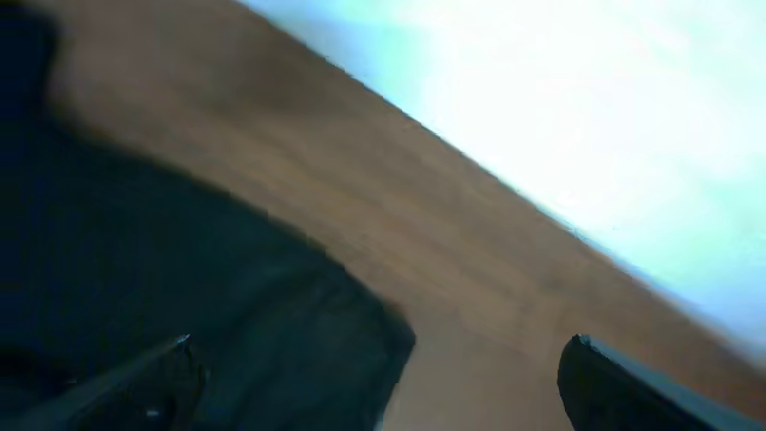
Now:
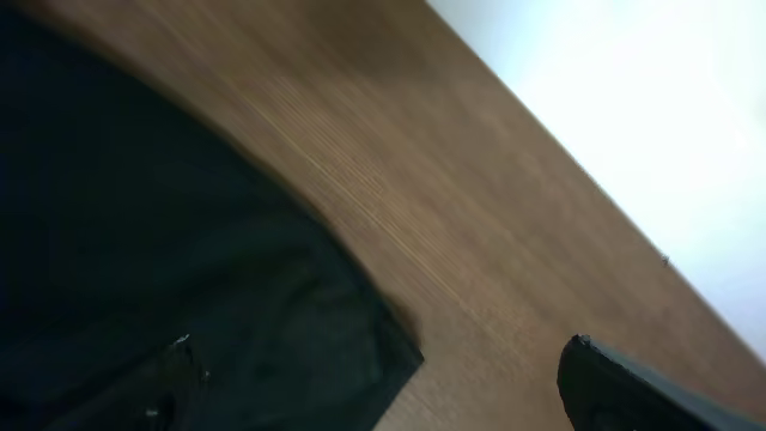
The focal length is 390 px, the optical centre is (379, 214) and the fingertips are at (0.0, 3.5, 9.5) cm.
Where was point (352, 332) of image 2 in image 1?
[359, 327]
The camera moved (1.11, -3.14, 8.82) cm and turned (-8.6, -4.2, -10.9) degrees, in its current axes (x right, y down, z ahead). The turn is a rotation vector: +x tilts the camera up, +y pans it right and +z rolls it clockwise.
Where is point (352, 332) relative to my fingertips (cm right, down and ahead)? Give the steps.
Same point in image 1: (359, 327)
Lens distortion: small
With the camera's turn undone = (359, 327) rotated by (8.6, 4.2, 10.9) degrees = (373, 263)
Shift in y = 263 - 332 = -69 px
Pixels from centre = 263 - 214 = 49 px
Depth = (focal length · move down - pixels from centre · move ahead) / shift = (390 · (-3.14) - 49 · 8.82) / (-69) = (-1224.6 - 432.18) / (-69) = -1656.78 / (-69) = 24.0 cm
Right of the camera = (x - centre x) · depth / focal length = (352 - 379) · 24.0 / 390 = -1.7 cm
Down from the camera = (y - centre y) · depth / focal length = (332 - 214) · 24.0 / 390 = 7.3 cm
Offset = (right, down, depth) - fingertips = (-1.7, 7.3, 24.0) - (0.0, 3.5, 9.5) = (-1.7, 3.8, 14.5) cm
Between the fingers? no
